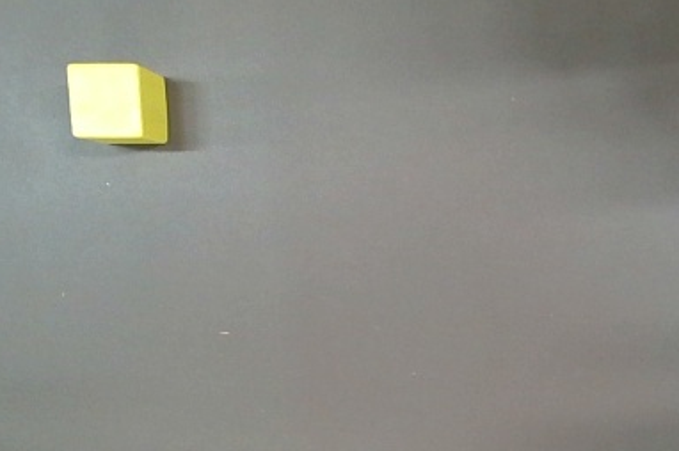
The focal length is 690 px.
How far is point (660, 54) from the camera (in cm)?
50.4
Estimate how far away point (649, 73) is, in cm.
50.7
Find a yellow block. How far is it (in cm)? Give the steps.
Position in the image: (118, 100)
Edge pixels: (70, 102), (166, 102)
Span in pixels = 166 - 70 = 96 px
Real span ≈ 6.4 cm
Depth = focal length × real span / span in pixels = 690 × 6.4 / 96 = 46.0 cm
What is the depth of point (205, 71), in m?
0.510
